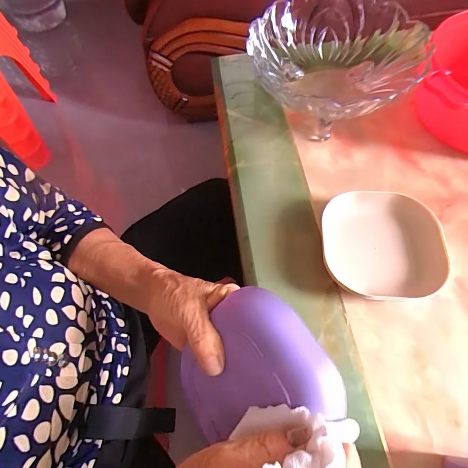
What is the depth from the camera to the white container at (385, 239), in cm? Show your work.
Edge pixels: (321, 245), (446, 245)
Physical span parallel to the image plane ~ 14.4 cm
Span in the image = 446 - 321 = 125 px
Focal length ~ 340 px
Depth = focal length * physical span / span in the image = 340 * 14.4 / 125 = 39.2 cm
